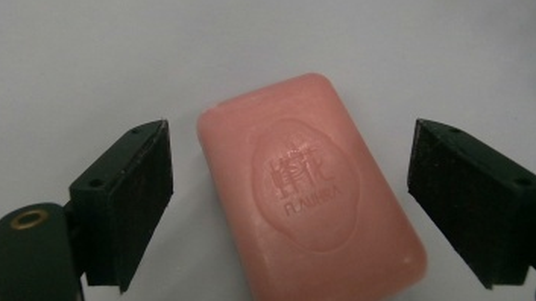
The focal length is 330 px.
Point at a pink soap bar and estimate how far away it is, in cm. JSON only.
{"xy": [328, 245], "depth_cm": 9.5}
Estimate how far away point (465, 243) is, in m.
0.08
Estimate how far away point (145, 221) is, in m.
0.08
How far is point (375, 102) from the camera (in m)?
0.15
